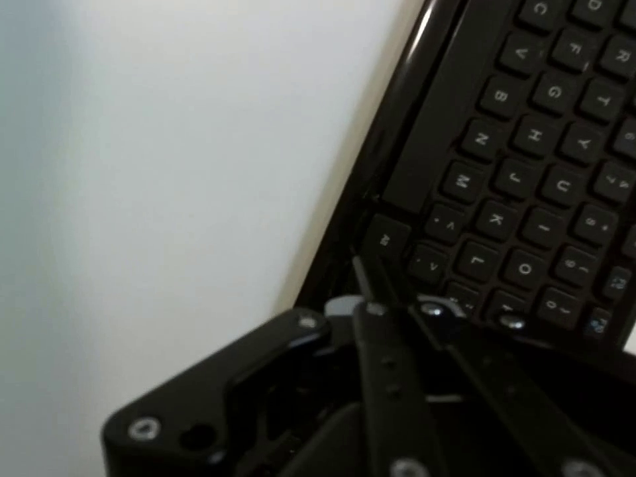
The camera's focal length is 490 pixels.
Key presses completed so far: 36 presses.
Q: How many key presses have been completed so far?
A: So far, 36 presses have been completed.
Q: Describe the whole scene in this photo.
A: A black keyboard lies at an angle on a plain, pale surface, with only part of it in view. A dark mechanical gripper with visible screws reaches in from the bottom of the photo.
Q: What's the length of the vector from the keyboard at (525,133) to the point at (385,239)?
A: 7.2 cm.
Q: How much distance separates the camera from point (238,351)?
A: 10.7 cm.
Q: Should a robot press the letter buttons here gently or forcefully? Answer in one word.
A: Gently
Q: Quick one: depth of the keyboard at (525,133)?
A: 20.7 cm.
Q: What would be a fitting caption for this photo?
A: A black robotic gripper reaches over the corner of a dark keyboard on a pale surface.
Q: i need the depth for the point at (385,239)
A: 20.6 cm.
